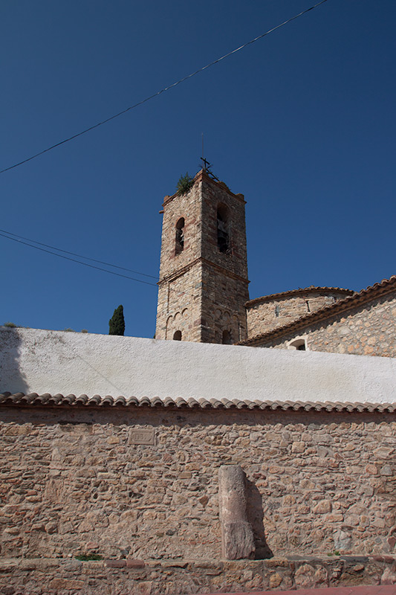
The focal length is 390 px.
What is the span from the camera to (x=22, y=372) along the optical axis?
22.9ft

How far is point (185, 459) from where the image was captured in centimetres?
657

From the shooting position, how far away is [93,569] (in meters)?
5.61

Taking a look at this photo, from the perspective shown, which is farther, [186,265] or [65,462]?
[186,265]

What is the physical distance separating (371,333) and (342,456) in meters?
4.13

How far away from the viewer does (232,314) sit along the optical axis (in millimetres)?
16797

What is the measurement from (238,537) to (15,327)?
5.35 m

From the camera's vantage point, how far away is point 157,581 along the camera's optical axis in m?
5.63

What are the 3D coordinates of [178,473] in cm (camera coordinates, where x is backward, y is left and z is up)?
(-648, 32, -290)

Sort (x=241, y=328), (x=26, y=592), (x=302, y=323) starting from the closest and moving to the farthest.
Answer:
(x=26, y=592) < (x=302, y=323) < (x=241, y=328)

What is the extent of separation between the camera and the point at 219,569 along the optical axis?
576 cm

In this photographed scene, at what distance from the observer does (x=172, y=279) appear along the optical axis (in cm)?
1786

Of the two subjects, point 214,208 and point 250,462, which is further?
point 214,208

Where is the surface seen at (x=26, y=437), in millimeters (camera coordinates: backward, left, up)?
(-6309, 2756, -2249)

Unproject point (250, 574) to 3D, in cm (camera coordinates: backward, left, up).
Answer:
(-579, -77, -408)

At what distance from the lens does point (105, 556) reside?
19.0 ft

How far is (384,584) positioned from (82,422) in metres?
5.39

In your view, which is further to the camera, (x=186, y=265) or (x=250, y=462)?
(x=186, y=265)

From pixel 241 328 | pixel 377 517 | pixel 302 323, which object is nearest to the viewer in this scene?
pixel 377 517

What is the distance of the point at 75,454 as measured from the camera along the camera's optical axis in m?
6.34

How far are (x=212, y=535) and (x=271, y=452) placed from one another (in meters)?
1.63

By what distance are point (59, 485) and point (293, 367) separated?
479cm

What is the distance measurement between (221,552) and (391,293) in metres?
7.12
